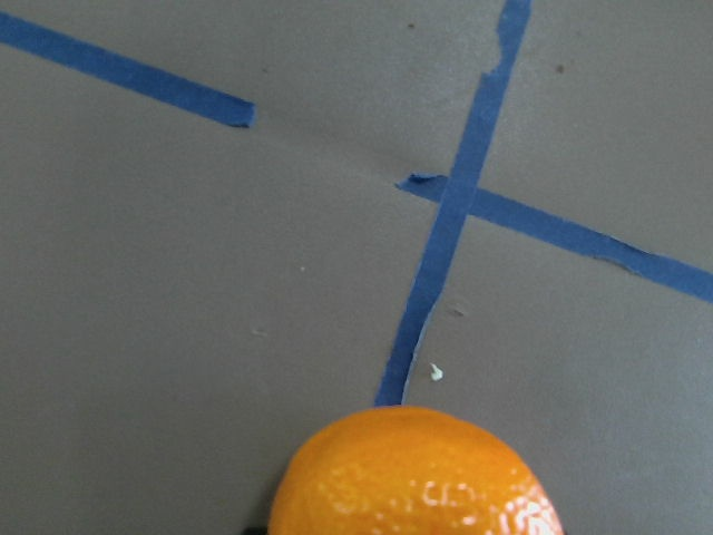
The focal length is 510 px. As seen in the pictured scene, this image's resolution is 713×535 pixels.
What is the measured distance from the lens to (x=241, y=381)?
0.515 feet

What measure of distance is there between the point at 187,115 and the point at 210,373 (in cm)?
8.3

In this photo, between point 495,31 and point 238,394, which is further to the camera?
point 495,31

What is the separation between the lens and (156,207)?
0.532 ft

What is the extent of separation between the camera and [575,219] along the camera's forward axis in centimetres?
17.5

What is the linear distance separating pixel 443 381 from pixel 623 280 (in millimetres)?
71

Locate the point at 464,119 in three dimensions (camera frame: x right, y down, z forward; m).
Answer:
(0.036, -0.050, 0.176)

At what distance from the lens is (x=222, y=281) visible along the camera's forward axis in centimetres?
16.1

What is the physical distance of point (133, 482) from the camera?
5.90 inches

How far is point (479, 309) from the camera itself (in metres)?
0.17

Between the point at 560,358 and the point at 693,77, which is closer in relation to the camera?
the point at 560,358

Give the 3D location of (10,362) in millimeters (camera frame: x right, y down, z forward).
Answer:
(-102, 29, 151)

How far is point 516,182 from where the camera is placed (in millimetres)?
175

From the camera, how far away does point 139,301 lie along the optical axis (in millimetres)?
158

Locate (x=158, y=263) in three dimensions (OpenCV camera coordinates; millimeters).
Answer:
(-62, -1, 160)

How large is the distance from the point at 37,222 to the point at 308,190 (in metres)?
0.08

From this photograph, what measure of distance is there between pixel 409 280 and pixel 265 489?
0.253 ft

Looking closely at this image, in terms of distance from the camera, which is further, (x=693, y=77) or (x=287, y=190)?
(x=693, y=77)

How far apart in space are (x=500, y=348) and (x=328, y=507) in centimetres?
7.4

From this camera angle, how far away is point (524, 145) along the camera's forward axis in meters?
0.18

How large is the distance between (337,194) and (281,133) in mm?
27
